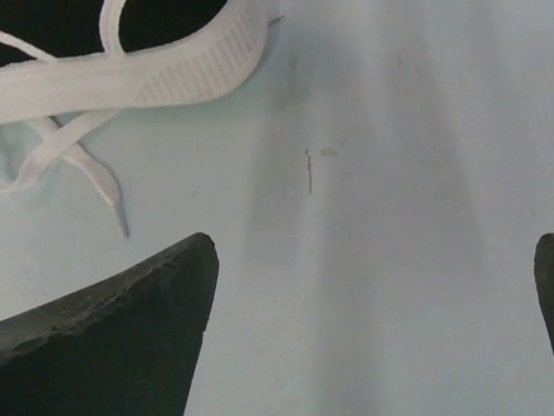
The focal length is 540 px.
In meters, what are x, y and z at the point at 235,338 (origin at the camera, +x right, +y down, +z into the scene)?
(-0.016, 0.054, 0.232)

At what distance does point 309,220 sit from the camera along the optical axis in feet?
0.825

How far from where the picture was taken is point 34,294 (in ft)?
0.850

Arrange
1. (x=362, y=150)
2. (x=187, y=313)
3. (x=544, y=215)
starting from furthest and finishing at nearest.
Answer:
(x=362, y=150), (x=544, y=215), (x=187, y=313)

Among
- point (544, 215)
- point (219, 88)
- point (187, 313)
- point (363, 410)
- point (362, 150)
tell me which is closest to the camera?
point (187, 313)

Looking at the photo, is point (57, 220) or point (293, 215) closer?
point (293, 215)

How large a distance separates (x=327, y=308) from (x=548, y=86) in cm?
16.4

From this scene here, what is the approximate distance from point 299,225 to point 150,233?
0.226 feet

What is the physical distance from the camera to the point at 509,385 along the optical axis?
0.202 m

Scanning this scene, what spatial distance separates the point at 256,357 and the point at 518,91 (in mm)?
184

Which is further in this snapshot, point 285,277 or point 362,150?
point 362,150

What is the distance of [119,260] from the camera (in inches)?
10.21

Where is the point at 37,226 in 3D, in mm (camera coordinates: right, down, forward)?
(-110, 8, 275)

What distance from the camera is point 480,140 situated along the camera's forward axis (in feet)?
0.836

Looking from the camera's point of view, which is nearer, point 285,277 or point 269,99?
point 285,277

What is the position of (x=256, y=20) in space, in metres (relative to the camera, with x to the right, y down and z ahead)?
(-0.010, -0.096, 0.280)

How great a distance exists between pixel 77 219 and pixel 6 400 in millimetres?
208

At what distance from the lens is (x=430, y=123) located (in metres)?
0.264

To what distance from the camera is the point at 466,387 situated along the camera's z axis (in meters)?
0.205

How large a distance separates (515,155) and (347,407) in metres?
0.140

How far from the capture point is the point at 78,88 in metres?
0.276

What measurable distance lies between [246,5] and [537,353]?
209 millimetres

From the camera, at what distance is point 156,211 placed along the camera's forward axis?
0.879ft
